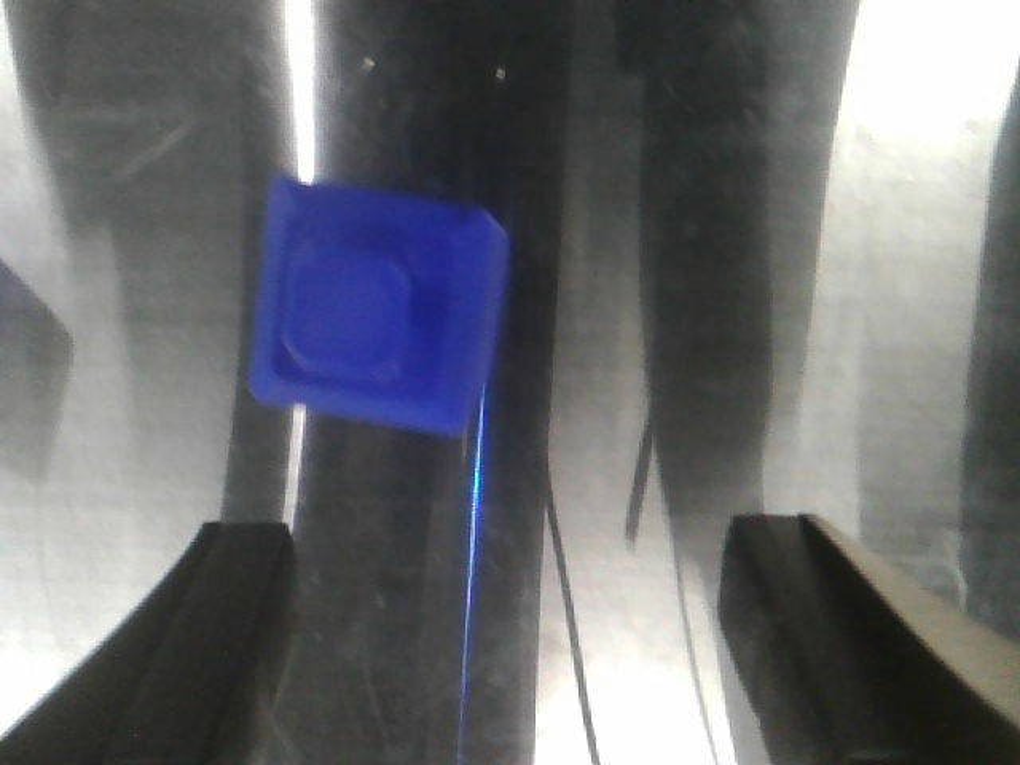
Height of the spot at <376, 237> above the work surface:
7.1 cm
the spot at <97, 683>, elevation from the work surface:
15.1 cm
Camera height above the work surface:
22.4 cm
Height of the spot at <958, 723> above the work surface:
15.9 cm
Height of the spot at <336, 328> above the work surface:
7.4 cm
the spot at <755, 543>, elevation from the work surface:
12.3 cm
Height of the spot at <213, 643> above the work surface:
14.2 cm
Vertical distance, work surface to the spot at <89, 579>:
0.0 cm
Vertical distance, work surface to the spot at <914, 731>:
15.3 cm
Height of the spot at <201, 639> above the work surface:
14.2 cm
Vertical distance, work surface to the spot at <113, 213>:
0.0 cm
